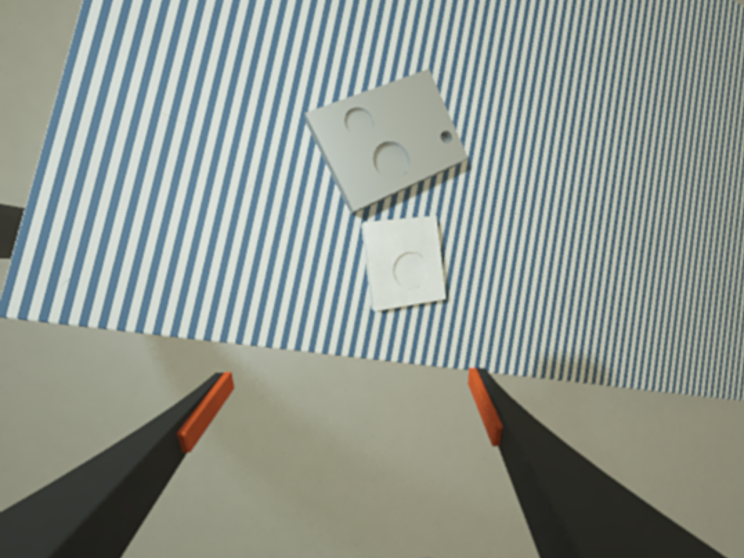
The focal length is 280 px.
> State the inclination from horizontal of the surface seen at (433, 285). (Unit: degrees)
1
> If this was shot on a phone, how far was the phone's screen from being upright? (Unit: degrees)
78
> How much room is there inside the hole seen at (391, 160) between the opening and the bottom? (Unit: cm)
0.6
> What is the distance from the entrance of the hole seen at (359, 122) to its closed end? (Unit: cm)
0.4
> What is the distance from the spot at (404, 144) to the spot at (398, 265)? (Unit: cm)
11.7
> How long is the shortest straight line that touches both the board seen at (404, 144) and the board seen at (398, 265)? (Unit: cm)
1.3
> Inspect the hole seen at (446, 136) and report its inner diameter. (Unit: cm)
1.3
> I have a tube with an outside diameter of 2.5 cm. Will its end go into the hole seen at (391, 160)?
yes
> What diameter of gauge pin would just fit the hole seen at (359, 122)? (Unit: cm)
2.8
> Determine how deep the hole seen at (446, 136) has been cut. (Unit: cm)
1.1
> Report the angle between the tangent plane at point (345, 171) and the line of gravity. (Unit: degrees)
89
